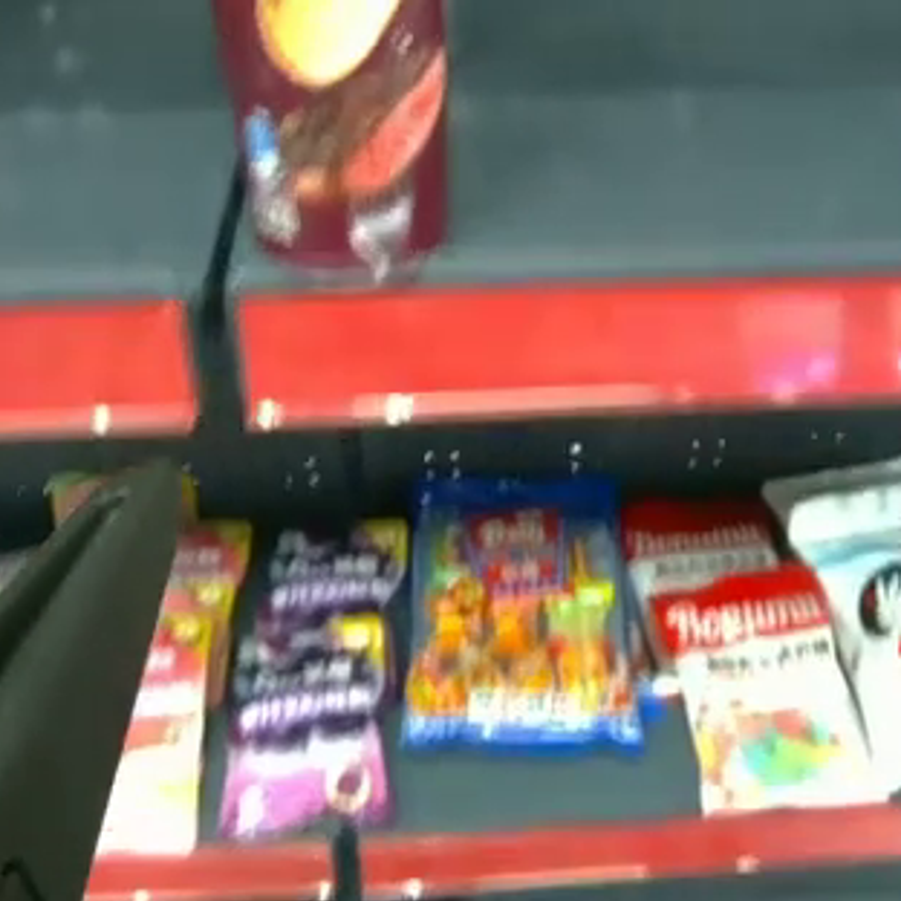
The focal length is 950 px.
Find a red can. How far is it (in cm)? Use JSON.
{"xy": [339, 62], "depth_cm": 25.0}
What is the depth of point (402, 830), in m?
0.598
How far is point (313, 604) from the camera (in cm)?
69.6
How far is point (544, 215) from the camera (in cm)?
32.3
